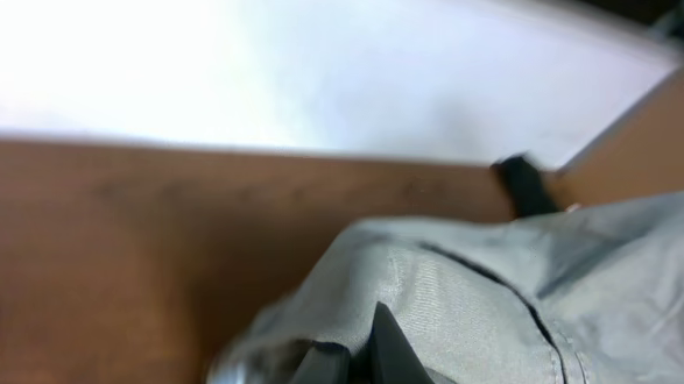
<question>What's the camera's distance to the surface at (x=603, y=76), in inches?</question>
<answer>30.9 inches</answer>
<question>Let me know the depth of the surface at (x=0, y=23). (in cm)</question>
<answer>44.4 centimetres</answer>
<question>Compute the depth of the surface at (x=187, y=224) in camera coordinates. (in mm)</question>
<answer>573 millimetres</answer>
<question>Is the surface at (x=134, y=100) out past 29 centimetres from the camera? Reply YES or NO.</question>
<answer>YES</answer>
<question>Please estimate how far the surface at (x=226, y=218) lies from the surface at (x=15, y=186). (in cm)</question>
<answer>27.8 centimetres</answer>
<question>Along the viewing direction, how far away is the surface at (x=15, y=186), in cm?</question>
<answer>52.0 centimetres</answer>
